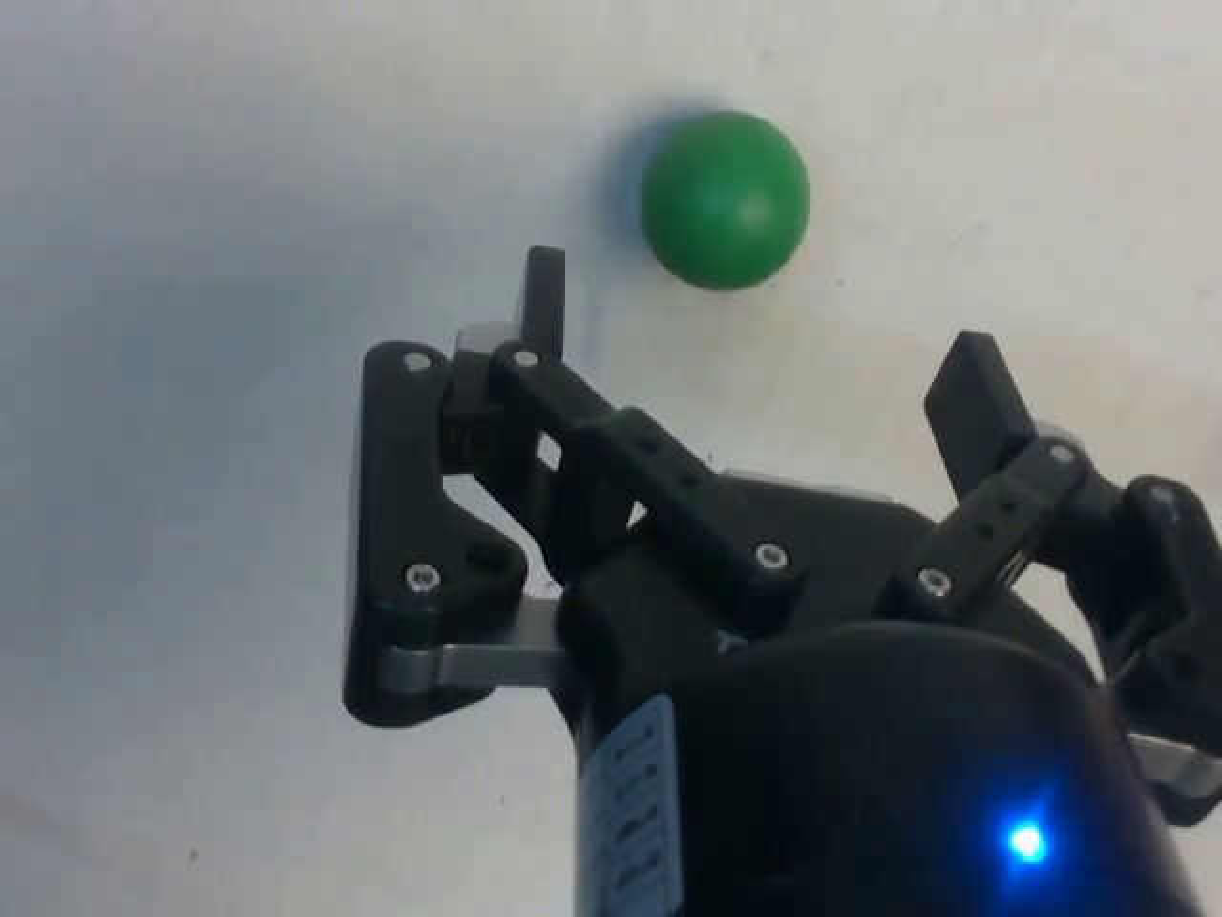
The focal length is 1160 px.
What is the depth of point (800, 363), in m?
0.363
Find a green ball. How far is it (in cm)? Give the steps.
Position in the image: (722, 190)
Endpoints: (725, 111), (725, 289)
Span in pixels = 289 - 111 = 178 px
Actual span ≈ 4.3 cm
Distance from the camera = focal length · actual span / span in pixels = 1160 · 4.3 / 178 = 28.0 cm
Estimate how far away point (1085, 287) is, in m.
0.354
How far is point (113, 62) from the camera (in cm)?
29.1
